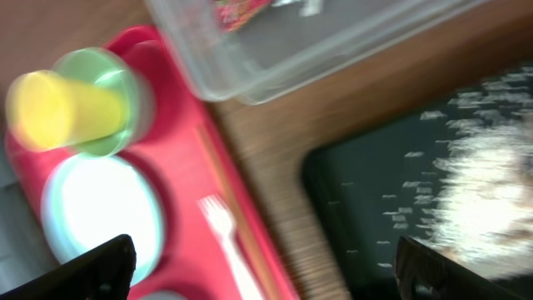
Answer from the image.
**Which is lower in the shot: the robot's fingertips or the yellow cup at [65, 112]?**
In the shot, the robot's fingertips appear lower than the yellow cup at [65, 112].

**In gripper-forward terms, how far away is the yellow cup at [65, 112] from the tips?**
The forward offset of the yellow cup at [65, 112] from the gripper's fingertips along the tool axis is 17.2 cm.

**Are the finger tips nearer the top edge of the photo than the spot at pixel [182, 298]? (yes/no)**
Yes.

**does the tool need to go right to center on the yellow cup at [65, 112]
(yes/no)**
no

